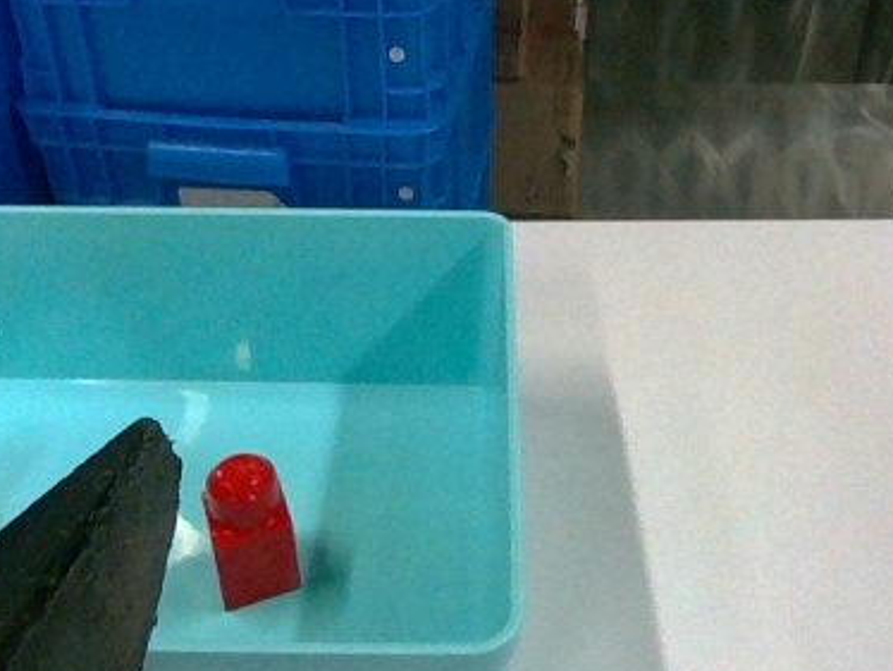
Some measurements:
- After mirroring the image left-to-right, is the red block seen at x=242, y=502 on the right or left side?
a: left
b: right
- b
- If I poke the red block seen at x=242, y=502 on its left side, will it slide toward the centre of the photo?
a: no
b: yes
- b
